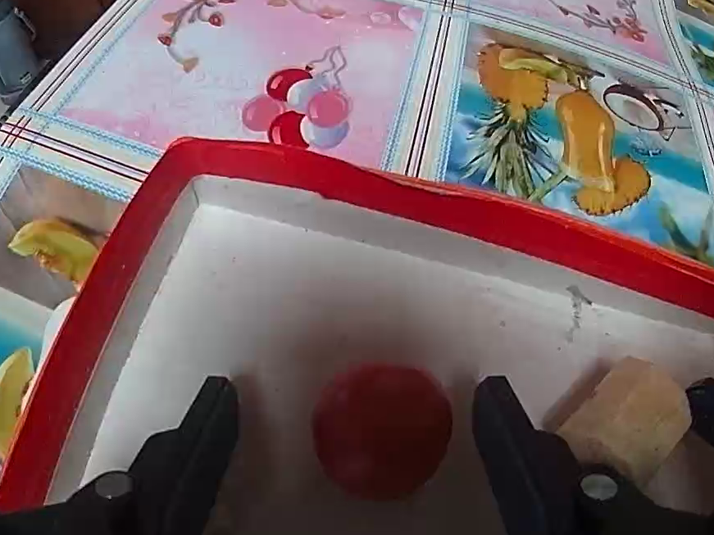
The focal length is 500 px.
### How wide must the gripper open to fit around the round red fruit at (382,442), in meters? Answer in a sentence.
For the round red fruit at (382,442), the width is 0.030 meters.

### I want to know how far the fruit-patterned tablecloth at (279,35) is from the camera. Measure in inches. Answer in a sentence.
The depth of the fruit-patterned tablecloth at (279,35) is 7.8 inches.

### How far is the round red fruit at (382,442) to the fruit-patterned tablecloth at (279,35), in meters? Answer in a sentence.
As the crow flies, the round red fruit at (382,442) to the fruit-patterned tablecloth at (279,35) is 0.170 meters.

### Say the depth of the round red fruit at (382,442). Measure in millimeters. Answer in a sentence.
In camera coordinates, the round red fruit at (382,442) has a depth of 98 millimeters.

